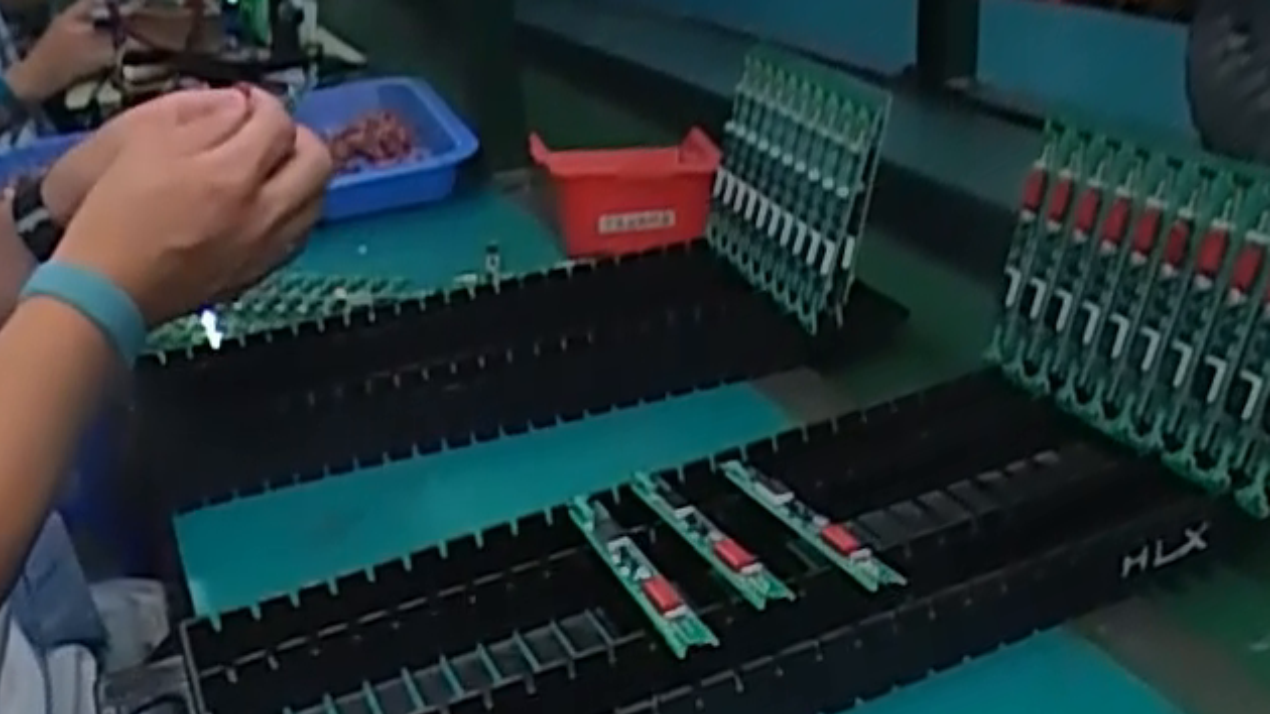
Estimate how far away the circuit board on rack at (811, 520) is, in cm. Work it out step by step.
Endpoints: (730, 459), (890, 585)
Real span ≈ 8.0 cm
Apparent span = √((890 − 730)² + (585 − 459)²) = 204 px
Focal length ≈ 1310 px
Distance = focal length × real span ÷ apparent span = 1310 × 8.0 ÷ 204 = 51.4 cm
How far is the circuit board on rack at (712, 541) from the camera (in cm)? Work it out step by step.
Endpoints: (639, 473), (775, 601)
Real span ≈ 7.3 cm
Apparent span = √((775 − 639)² + (601 − 473)²) = 187 px
Distance = focal length × real span ÷ apparent span = 1310 × 7.3 ÷ 187 = 51.1 cm
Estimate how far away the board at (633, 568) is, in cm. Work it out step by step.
Endpoints: (577, 497), (697, 647)
Real span ≈ 7.2 cm
Apparent span = √((697 − 577)² + (647 − 497)²) = 192 px
Distance = focal length × real span ÷ apparent span = 1310 × 7.2 ÷ 192 = 49.1 cm
